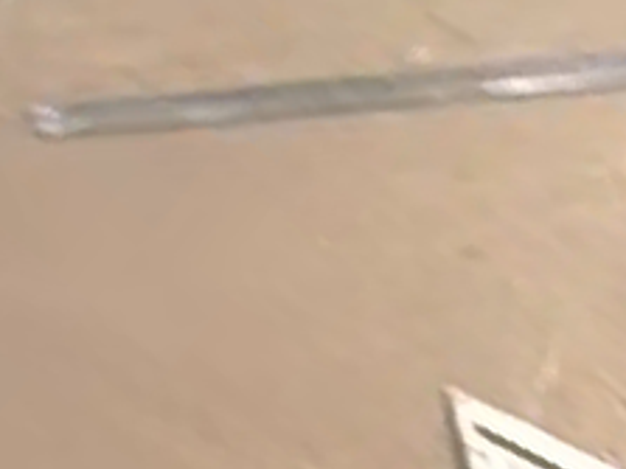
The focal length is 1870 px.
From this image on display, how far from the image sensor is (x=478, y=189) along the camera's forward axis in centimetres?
183.8

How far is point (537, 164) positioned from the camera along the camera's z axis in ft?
6.018

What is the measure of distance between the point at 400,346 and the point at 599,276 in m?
0.200

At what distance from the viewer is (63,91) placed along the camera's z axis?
203.4cm

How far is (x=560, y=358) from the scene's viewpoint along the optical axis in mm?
1726

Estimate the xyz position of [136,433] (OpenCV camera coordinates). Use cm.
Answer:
(-16.3, 18.5, 174.9)

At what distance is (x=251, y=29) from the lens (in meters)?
2.119

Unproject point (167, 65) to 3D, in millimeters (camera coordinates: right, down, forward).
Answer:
(-156, -181, 2060)

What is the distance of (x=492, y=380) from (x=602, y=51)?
1.379 ft

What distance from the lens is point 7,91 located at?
2075 millimetres

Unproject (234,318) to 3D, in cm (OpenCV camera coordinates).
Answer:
(-7.4, 8.1, 179.9)

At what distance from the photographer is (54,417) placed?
1770 mm

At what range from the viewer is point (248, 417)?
1.743 metres

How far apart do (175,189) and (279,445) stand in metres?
0.300

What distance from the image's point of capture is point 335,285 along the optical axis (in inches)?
71.12

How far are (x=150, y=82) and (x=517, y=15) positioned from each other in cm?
40.5
